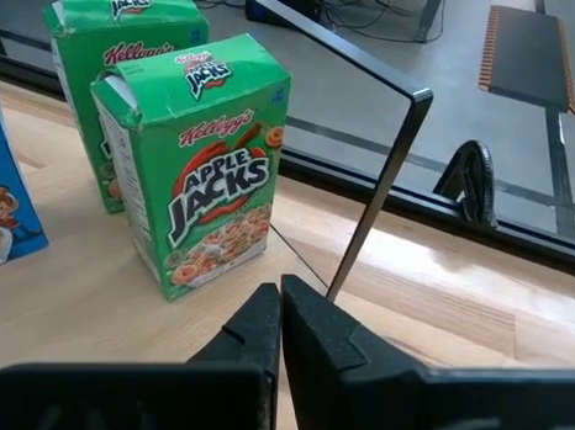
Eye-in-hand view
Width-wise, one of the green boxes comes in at 0.077m.
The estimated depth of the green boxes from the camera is 0.170m.
